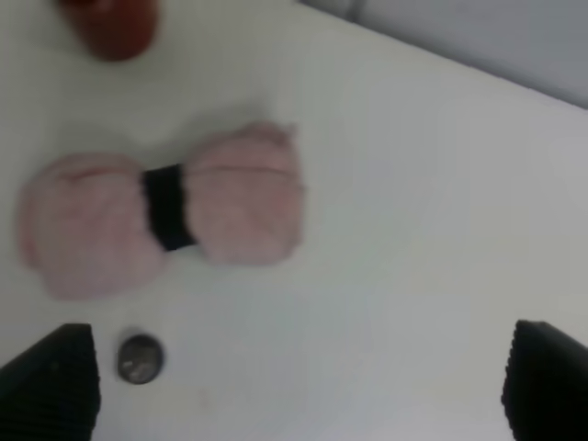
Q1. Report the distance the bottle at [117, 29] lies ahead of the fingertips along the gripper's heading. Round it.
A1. 28 centimeters

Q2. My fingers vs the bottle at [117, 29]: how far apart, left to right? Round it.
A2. Left 11 centimeters

